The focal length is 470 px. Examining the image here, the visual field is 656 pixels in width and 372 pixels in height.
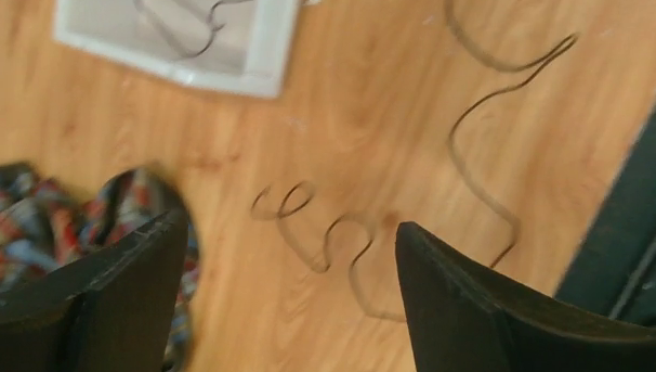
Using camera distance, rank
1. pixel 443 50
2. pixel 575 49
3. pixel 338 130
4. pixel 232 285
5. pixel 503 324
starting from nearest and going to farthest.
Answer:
pixel 503 324
pixel 575 49
pixel 443 50
pixel 338 130
pixel 232 285

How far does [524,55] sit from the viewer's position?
0.972 feet

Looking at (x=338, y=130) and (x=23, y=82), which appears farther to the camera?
(x=23, y=82)

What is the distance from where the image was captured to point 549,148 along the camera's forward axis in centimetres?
30.2

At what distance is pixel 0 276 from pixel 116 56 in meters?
0.280

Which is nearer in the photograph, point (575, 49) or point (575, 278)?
point (575, 49)

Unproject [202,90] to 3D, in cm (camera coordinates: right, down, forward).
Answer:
(-10.9, -8.2, 39.5)

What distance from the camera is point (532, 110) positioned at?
0.301m

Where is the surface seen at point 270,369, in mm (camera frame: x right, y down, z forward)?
(-53, 165, 425)

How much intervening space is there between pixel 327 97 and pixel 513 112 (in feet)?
0.423

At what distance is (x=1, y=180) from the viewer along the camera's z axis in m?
0.501

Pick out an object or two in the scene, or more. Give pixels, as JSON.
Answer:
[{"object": "cable", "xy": [352, 269]}]

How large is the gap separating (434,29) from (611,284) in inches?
7.83

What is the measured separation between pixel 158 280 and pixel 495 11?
26.7 cm

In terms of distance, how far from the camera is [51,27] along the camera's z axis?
0.453 metres

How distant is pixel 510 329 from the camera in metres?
0.075

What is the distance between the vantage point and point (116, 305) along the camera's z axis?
93 millimetres

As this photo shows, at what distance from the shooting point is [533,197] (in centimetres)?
31.2
